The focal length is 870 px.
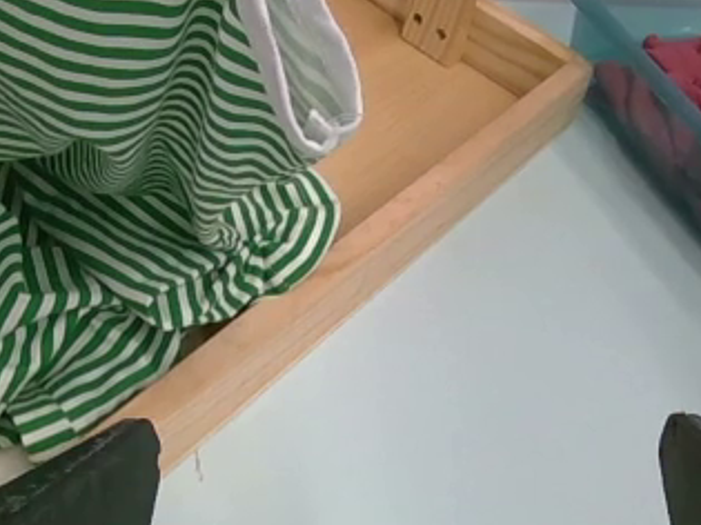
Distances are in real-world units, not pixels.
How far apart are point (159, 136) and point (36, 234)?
113mm

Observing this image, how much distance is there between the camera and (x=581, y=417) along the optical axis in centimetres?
46.5

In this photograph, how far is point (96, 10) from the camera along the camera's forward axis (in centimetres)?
24.0

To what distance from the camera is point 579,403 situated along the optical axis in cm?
47.0

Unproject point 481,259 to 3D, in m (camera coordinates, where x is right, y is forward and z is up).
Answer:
(0.081, 0.529, 0.001)

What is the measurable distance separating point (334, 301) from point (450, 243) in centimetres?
10.9

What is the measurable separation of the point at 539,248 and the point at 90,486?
453 mm

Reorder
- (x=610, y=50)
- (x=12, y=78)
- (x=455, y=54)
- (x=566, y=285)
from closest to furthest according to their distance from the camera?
(x=12, y=78) < (x=566, y=285) < (x=610, y=50) < (x=455, y=54)

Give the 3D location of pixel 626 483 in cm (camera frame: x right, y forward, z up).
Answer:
(14.6, 44.1, -11.7)

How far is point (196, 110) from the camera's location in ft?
0.925

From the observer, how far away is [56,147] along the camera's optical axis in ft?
1.042

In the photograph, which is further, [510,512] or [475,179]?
[475,179]

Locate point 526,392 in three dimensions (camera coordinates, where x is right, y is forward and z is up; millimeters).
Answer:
(97, 470, -72)

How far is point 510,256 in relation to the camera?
0.534 metres

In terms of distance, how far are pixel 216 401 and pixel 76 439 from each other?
0.213ft

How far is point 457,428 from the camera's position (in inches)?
17.69

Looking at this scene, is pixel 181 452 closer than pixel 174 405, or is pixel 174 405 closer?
pixel 174 405

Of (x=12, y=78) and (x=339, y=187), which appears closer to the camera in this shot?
(x=12, y=78)

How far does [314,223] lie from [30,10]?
0.208 meters

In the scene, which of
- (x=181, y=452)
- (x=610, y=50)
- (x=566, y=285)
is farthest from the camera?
(x=610, y=50)

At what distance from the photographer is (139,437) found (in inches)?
5.61

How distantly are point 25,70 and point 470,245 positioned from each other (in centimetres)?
32.1

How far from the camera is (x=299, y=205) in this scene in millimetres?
460
